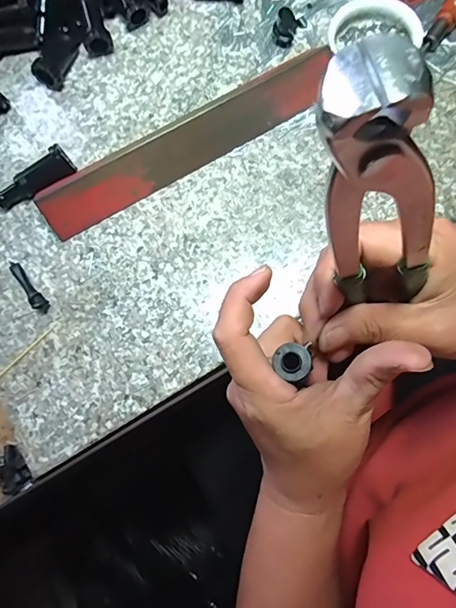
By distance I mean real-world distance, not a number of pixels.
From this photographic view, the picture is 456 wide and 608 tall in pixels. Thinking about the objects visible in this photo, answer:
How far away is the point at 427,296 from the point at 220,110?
229 millimetres

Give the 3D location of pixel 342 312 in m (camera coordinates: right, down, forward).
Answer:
(0.056, 0.004, 0.207)

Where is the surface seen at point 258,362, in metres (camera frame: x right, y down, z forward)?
(0.014, 0.027, 0.197)

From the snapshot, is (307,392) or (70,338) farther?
(70,338)

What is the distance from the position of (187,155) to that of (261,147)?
2.43 inches

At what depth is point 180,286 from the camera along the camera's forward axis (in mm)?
330

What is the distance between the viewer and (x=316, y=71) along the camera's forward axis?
0.35 meters

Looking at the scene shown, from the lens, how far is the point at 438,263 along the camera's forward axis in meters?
0.19

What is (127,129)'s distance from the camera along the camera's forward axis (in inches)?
14.73

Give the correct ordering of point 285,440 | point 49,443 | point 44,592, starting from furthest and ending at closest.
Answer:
point 44,592
point 49,443
point 285,440

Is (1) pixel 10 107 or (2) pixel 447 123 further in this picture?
(1) pixel 10 107

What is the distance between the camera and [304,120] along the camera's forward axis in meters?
0.36

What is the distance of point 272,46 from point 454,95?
16.1 centimetres

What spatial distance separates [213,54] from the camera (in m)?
0.39

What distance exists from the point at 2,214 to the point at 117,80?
0.15 m

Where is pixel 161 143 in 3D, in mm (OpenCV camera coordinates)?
(-52, -125, 342)

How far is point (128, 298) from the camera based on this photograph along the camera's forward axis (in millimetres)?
331

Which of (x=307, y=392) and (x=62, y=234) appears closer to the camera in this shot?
(x=307, y=392)

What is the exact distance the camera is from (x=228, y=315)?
0.654ft

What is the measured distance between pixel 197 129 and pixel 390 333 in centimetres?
23.1

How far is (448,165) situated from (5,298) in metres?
0.37

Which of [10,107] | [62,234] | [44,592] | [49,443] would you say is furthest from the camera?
[44,592]

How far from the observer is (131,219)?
349 millimetres
